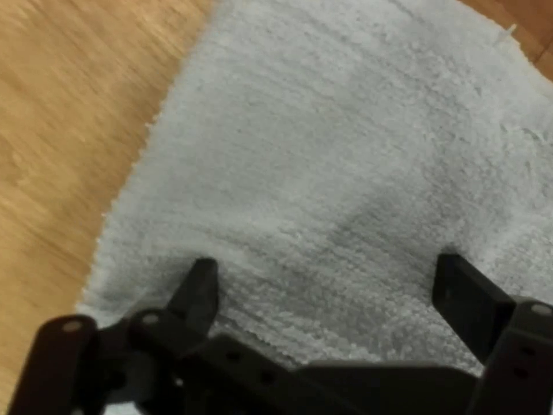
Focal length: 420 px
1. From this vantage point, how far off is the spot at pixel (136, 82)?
14.4 cm.
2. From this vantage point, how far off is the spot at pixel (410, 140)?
16.1 cm.
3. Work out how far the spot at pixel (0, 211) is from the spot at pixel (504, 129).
18.8 cm.
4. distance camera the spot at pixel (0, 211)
14.6 cm.
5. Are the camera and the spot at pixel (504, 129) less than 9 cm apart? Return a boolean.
False
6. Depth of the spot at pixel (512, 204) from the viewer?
17.1 cm.
